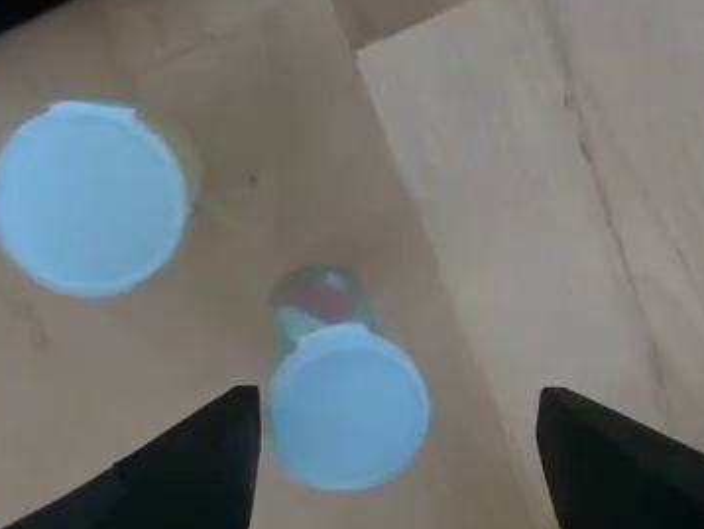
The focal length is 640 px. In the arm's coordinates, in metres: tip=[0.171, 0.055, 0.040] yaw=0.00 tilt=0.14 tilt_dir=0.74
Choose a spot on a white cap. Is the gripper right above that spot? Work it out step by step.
White cap: at (349, 408)
Where the gripper would land: (412, 408)
Gap right in the image ≈ -0.012 m
Gap up in the image ≈ 0.004 m
Image right, in the arm's axes = (cos(yaw), sin(yaw)) = (cos(0.00), sin(0.00)) = (1.000, 0.000)
Image up, in the arm's axes = (-sin(yaw), cos(yaw)) = (0.000, 1.000)
Move = gap right × image right + gap up × image up = -0.012 × (1.000, 0.000) + 0.004 × (0.000, 1.000) = (-0.012, 0.004) m
Target = tip + move = (0.171, 0.055) + (-0.012, 0.004) = (0.159, 0.059) m
Length of the move = √((-0.012)² + 0.004²) = 0.013 m
Lined up (within 0.02 m)? 0.013 < 0.02, so yes
